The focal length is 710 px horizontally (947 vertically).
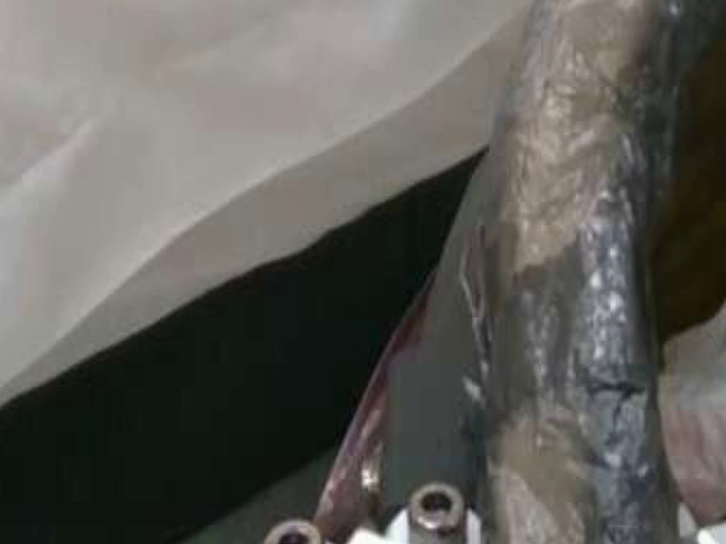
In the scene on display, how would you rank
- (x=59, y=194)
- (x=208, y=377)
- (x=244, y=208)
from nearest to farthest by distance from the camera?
(x=59, y=194) < (x=244, y=208) < (x=208, y=377)

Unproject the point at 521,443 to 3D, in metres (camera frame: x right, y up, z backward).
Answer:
(0.023, -0.019, -0.099)

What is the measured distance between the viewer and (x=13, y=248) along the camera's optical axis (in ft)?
0.604

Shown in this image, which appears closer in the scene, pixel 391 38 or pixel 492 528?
pixel 492 528

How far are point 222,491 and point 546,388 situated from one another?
1.041 feet

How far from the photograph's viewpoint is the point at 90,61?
0.177m

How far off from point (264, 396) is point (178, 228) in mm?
166

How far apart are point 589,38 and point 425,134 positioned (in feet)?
0.640

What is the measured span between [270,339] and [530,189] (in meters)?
0.255

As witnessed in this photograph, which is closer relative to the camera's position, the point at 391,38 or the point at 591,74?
the point at 591,74

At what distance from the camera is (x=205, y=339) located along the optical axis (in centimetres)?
33.3

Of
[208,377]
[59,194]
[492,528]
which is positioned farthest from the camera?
[208,377]

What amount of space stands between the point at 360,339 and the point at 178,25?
0.223m

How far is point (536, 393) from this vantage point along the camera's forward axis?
0.334 feet

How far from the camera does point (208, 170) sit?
8.34 inches

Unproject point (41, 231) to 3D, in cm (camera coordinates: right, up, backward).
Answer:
(-8.3, 0.8, -18.7)

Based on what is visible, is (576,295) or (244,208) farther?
(244,208)

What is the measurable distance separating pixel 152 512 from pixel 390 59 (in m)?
0.239

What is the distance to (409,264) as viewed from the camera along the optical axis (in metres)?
0.382

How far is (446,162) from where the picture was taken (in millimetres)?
354

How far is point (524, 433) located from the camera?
0.100 m

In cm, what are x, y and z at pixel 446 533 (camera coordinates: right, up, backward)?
(1.2, -2.9, -10.1)

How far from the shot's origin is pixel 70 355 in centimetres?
28.7
